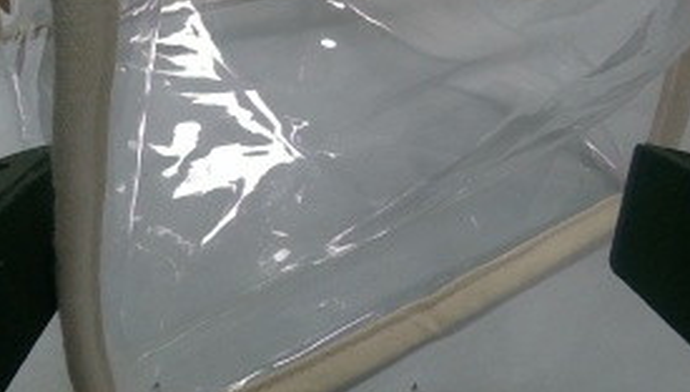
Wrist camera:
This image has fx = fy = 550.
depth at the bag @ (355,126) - 24.5 centimetres
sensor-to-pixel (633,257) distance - 9.4 centimetres
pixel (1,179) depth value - 6.9 centimetres
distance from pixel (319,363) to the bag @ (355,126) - 12.0 centimetres
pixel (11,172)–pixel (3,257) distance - 1.4 centimetres
